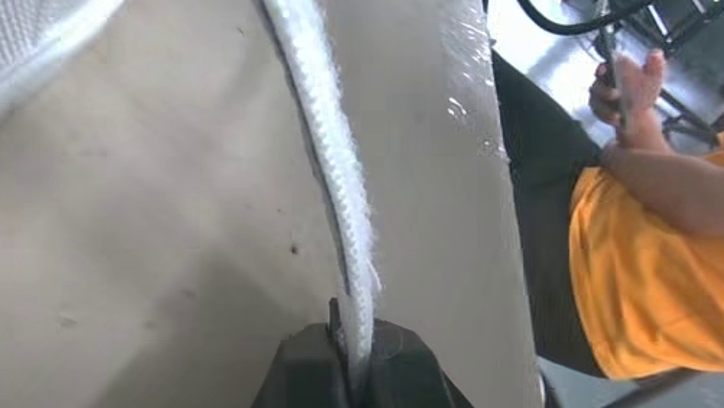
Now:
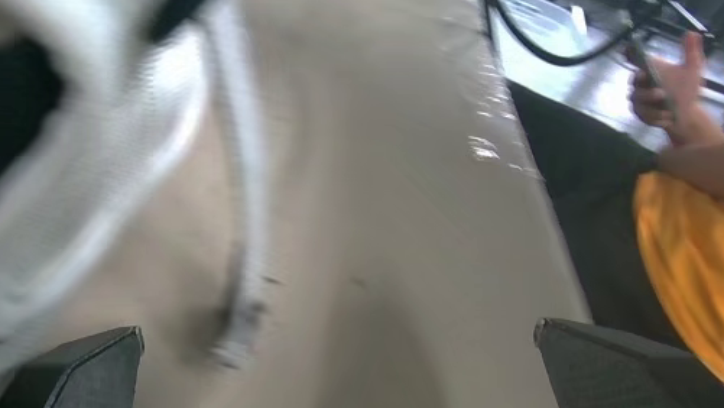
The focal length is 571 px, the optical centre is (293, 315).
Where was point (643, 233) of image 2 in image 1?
[575, 224]
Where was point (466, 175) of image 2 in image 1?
[436, 142]
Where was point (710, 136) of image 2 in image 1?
[654, 146]
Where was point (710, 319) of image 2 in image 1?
[613, 318]
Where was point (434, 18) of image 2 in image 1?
out of view
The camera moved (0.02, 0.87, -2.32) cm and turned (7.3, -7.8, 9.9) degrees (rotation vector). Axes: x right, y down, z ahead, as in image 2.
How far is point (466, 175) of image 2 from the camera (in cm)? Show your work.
In image 1: (436, 142)
Lens distortion: small
Without the rotation = (436, 142) rotated by (-7.3, 7.8, -9.9) degrees = (489, 185)
Shift in x = 489 - 466 = 23 px
Pixels from centre = 489 - 293 = 196 px
Depth = (focal length * move right - pixels from centre * move ahead) / shift = (571 * 0.02 - 196 * (-2.32)) / 23 = (11.42 - (-454.72)) / 23 = 466.14 / 23 = 20.3 cm
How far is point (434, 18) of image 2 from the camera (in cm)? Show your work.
In image 1: out of view, so can't triangulate
Depth ≈ 31.0 cm
